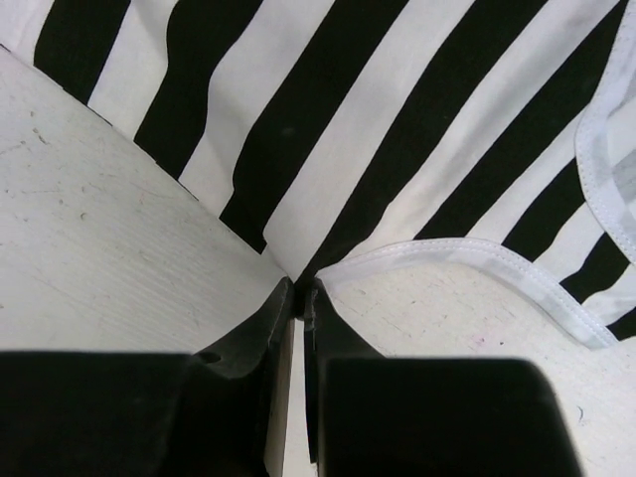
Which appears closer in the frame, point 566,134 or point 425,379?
point 425,379

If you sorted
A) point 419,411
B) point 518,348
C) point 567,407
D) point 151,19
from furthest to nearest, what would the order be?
1. point 567,407
2. point 518,348
3. point 151,19
4. point 419,411

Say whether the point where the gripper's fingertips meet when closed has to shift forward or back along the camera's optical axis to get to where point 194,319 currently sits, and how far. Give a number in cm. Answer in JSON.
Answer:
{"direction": "forward", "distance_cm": 3.6}

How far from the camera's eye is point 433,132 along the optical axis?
0.149 metres

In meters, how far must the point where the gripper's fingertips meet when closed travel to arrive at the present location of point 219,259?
0.045

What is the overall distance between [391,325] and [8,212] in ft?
0.573

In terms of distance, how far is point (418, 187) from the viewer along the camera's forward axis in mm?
158

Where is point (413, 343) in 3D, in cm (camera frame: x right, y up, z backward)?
(4.8, -5.0, -19.7)

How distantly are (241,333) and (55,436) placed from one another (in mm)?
62

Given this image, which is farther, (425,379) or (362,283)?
(362,283)

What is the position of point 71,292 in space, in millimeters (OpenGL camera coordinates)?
(-113, -22, -176)

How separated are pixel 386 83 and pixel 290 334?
9.6 cm

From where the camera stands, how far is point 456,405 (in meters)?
0.031

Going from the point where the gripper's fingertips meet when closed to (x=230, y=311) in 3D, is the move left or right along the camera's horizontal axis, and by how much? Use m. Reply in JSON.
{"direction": "left", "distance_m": 0.035}

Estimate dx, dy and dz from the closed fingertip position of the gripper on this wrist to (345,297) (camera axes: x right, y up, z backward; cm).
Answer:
(1.9, -0.8, -3.4)

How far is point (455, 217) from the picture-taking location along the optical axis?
0.541 ft

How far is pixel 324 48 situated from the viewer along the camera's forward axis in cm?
13.5

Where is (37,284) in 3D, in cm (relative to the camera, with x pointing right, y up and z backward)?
(-12.7, -1.8, -17.4)

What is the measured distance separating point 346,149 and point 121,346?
145 millimetres

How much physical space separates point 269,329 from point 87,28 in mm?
120

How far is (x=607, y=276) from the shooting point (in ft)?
0.594

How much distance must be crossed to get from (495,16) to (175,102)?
0.381ft

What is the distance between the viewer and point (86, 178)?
153mm

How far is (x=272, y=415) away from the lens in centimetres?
6.9

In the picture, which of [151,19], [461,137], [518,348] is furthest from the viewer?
[518,348]

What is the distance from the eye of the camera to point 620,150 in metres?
0.155

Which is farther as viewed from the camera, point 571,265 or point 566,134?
point 571,265
